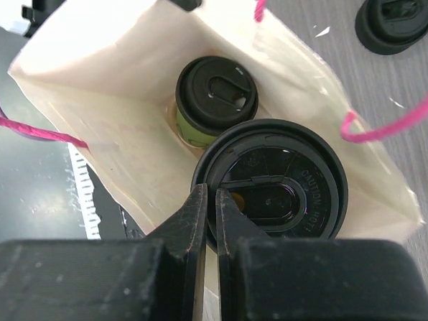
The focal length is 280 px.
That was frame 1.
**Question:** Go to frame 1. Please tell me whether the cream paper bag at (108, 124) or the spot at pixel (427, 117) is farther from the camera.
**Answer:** the spot at pixel (427, 117)

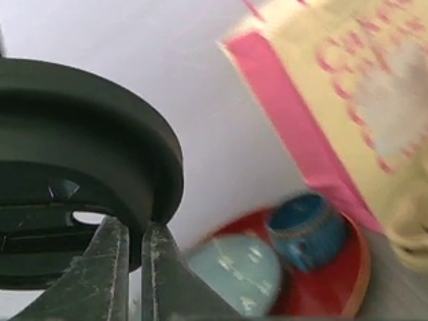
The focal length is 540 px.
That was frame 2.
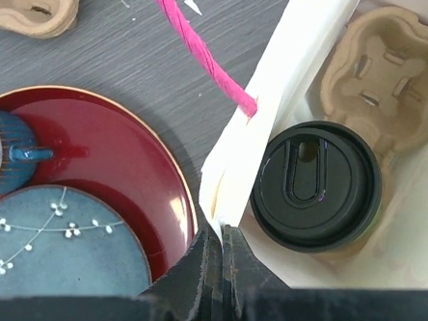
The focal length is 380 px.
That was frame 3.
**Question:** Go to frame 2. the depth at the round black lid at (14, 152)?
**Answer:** 11.2 centimetres

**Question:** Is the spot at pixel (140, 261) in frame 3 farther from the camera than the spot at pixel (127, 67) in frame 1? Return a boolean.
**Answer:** true

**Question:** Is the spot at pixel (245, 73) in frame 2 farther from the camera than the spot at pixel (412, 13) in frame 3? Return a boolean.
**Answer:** true

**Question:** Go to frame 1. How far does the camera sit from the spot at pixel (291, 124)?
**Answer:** 15.2 centimetres

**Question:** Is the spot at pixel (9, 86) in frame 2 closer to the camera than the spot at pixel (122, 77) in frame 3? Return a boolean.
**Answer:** true

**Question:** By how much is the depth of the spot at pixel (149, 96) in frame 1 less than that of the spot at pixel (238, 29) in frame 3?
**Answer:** 5.7 centimetres

